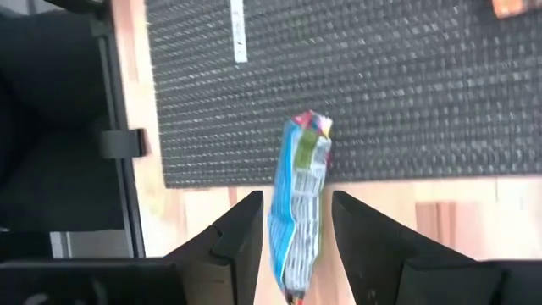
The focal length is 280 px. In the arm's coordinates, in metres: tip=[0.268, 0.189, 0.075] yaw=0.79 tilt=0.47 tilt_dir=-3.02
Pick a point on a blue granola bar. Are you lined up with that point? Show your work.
Blue granola bar: pixel (298, 203)
Going straight down, the gripper lands at: (335, 172)
Offset right in the picture: about -0.018 m
Offset up in the picture: about -0.016 m
Picture right, in the arm's axes = (cos(yaw), sin(yaw)) = (cos(0.79), sin(0.79)) = (0.704, 0.710)
Picture up, in the arm's axes = (-sin(yaw), cos(yaw)) = (-0.710, 0.704)
Move = offset right * picture right + offset up * picture up = -0.018 * (0.704, 0.710) + (-0.016) * (-0.710, 0.704) = (-0.001, -0.024) m
Target = tip + move = (0.268, 0.189) + (-0.001, -0.024) = (0.267, 0.165) m
Length of the move = sqrt((-0.001)^2 + (-0.024)^2) = 0.024 m
Lined up (within 0.02 m)? 0.024 >= 0.02, so no
